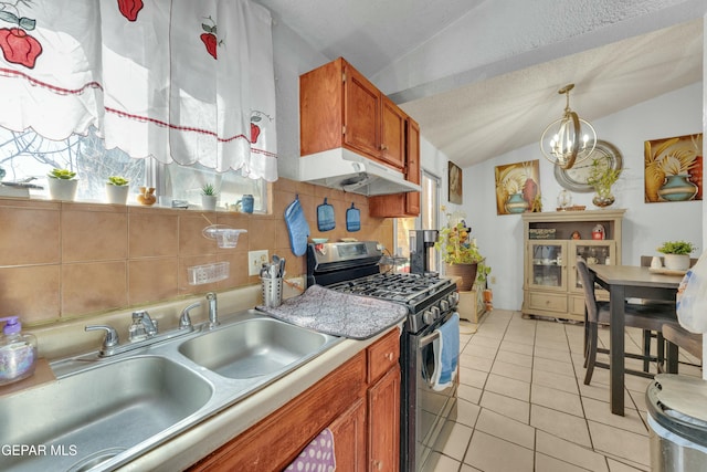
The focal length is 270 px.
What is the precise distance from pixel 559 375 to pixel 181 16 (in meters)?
3.47

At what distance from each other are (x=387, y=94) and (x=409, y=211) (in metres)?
0.95

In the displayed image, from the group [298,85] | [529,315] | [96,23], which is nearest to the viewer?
[96,23]

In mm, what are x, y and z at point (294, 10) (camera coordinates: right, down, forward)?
(-320, -1221, 1475)

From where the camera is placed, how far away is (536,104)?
3.00 m

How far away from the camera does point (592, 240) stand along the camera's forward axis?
3.63m

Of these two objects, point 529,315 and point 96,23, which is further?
point 529,315

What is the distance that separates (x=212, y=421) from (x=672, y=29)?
385 cm

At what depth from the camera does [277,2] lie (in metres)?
1.41

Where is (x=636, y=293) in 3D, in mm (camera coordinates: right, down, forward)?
(2024, 410, 1943)

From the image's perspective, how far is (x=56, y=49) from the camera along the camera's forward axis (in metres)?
0.74

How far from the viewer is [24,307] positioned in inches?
29.8

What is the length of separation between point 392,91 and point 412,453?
7.55 ft

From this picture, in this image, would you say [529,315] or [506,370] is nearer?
[506,370]

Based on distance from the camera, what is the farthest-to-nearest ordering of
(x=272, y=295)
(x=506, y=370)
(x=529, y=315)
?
1. (x=529, y=315)
2. (x=506, y=370)
3. (x=272, y=295)

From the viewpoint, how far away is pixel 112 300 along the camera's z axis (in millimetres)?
907

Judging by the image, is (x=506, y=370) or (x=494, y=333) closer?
(x=506, y=370)

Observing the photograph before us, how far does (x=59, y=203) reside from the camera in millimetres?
809

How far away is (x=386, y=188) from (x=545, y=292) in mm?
3260

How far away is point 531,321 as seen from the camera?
383 cm

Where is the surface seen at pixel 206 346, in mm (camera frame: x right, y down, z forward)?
(-538, 403, 992)

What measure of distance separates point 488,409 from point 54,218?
2524mm

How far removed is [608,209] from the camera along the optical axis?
3.54 metres
